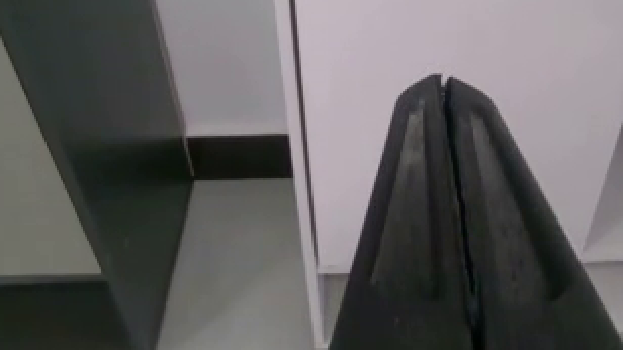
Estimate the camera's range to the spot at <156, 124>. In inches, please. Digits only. 26.1
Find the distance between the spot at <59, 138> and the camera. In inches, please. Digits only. 18.1
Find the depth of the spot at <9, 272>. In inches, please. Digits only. 21.6
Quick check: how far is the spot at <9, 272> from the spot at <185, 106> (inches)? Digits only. 10.1
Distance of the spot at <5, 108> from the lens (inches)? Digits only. 17.2
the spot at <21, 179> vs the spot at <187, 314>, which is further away spot at <187, 314>
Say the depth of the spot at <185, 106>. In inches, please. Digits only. 28.9
